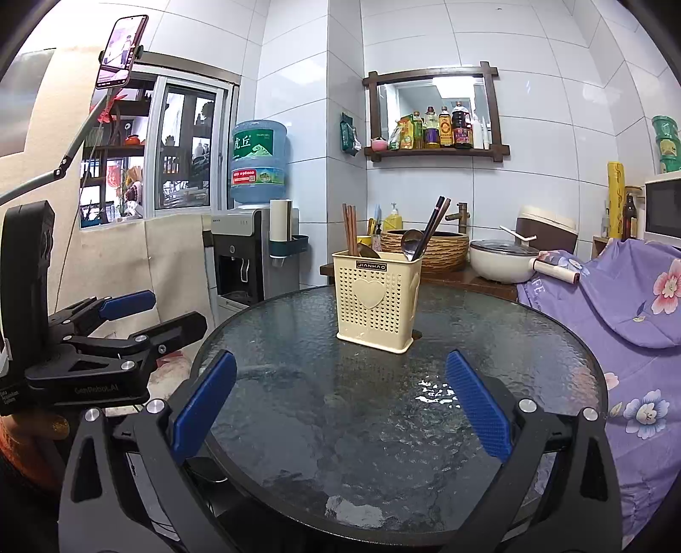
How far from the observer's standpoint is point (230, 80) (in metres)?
1.04

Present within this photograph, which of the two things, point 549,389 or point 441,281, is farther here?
point 441,281

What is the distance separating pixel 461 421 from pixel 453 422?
0.034 feet

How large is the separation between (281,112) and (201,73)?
509 millimetres

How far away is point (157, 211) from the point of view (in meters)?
0.94

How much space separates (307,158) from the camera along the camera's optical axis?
3.694 feet

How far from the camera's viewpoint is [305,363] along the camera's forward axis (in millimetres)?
395

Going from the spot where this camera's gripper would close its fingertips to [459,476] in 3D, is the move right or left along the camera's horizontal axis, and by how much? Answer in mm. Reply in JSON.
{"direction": "right", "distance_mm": 110}

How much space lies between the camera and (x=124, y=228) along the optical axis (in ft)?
2.56

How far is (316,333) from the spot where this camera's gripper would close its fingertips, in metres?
0.38

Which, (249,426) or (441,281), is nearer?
(249,426)

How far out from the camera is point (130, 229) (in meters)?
0.80

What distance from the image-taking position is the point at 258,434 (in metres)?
0.24

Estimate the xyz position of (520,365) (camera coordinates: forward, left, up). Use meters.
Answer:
(0.341, -0.298, -0.150)

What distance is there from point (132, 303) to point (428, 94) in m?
1.54

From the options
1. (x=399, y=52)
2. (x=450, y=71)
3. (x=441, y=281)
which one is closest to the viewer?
(x=441, y=281)

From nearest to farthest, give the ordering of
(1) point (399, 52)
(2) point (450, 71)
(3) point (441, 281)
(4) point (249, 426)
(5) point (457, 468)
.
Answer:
(5) point (457, 468)
(4) point (249, 426)
(3) point (441, 281)
(2) point (450, 71)
(1) point (399, 52)

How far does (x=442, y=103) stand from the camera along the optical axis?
43.61 inches

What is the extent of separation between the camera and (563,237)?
768 millimetres

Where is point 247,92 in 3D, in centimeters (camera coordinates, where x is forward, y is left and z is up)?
(116.7, 53.0, 104.6)

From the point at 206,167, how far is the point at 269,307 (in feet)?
3.16

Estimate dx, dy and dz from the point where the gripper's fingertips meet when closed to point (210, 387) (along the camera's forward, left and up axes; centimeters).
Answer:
(-4.5, 5.1, -0.7)

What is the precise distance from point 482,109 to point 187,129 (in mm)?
1499

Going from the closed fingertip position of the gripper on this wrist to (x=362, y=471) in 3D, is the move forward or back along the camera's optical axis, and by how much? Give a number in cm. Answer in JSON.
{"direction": "forward", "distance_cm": 6.5}

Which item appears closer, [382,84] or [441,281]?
[441,281]

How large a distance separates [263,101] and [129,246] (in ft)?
3.41

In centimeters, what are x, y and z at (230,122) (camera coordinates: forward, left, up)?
(113.7, 58.7, 80.9)
